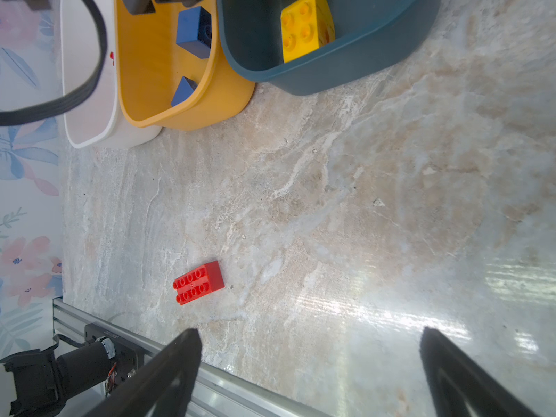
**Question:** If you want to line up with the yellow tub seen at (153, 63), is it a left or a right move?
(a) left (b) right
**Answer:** (a)

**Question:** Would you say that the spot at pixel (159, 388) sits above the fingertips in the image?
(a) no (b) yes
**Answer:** (a)

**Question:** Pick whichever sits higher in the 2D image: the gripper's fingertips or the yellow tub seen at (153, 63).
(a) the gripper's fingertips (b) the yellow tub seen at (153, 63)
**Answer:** (b)

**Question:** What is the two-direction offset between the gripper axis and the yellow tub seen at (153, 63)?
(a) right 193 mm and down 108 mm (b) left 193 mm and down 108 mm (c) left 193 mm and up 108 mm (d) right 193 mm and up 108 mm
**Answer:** (c)

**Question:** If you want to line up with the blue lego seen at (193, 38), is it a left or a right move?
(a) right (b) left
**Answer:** (b)

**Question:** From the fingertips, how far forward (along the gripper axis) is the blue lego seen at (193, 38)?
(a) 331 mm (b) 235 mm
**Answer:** (b)

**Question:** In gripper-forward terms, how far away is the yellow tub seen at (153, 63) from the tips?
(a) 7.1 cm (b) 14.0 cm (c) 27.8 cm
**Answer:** (c)

